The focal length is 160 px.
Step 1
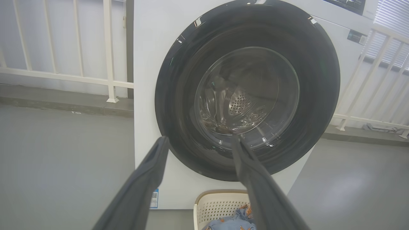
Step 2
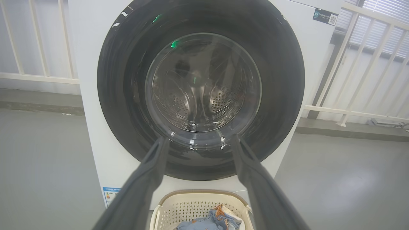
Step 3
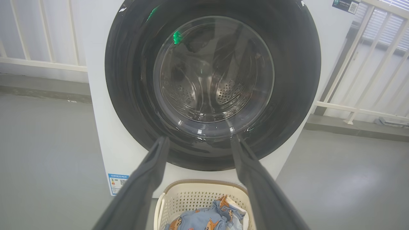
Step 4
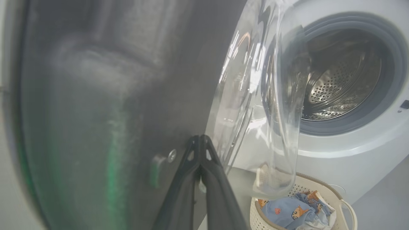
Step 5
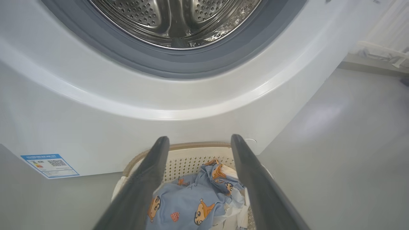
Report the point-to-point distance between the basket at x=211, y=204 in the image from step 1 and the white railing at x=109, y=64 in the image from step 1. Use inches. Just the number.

40.8

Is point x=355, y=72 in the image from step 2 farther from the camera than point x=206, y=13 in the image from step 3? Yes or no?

Yes.

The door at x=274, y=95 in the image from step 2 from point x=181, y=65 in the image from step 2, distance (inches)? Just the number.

9.4

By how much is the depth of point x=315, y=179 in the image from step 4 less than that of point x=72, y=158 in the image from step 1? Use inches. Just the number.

7.0

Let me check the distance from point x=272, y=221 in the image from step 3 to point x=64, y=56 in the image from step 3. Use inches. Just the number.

56.5

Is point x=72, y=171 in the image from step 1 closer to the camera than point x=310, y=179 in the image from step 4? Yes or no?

No.

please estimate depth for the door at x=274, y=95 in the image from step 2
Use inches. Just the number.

15.0

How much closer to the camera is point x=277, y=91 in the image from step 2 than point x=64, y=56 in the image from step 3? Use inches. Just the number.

26.0

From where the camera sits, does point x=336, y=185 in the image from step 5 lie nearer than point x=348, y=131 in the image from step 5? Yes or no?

Yes.

